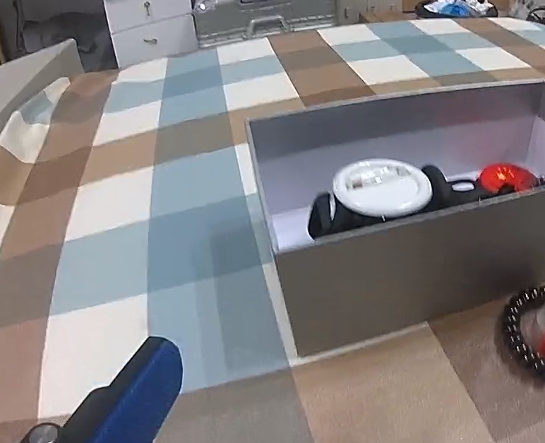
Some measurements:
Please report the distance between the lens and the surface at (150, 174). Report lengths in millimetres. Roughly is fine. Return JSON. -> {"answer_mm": 314}
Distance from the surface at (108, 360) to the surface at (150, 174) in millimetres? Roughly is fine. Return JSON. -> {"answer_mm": 156}
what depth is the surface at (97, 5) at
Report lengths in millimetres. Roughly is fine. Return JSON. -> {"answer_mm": 1755}
